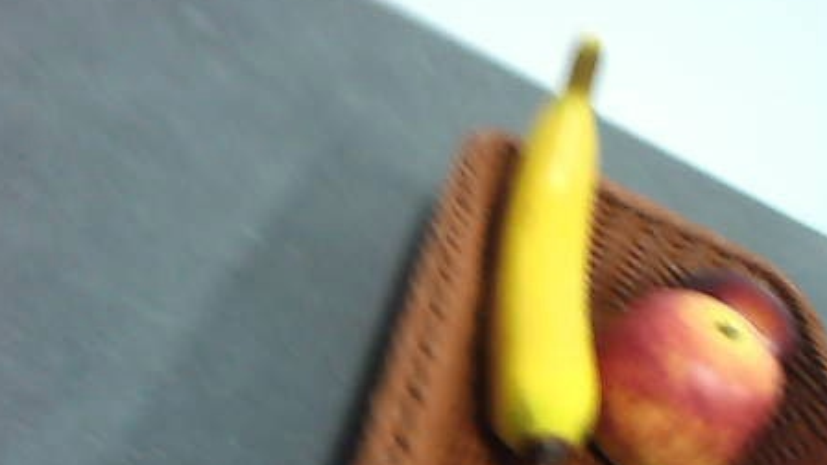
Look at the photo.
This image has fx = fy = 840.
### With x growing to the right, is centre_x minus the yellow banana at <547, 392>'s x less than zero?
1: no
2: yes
2: yes

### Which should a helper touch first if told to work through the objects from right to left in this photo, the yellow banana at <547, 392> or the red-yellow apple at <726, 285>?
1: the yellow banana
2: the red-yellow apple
2: the red-yellow apple

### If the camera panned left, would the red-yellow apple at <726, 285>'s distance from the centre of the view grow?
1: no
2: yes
2: yes

